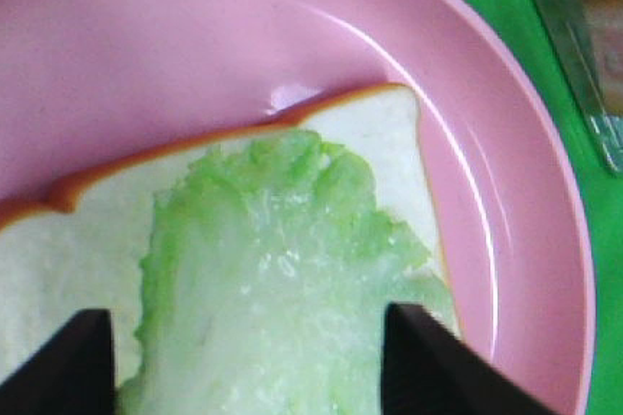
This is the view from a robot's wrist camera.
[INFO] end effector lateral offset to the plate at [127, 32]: 1.1 in to the left
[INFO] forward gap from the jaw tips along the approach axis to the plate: 3.2 in
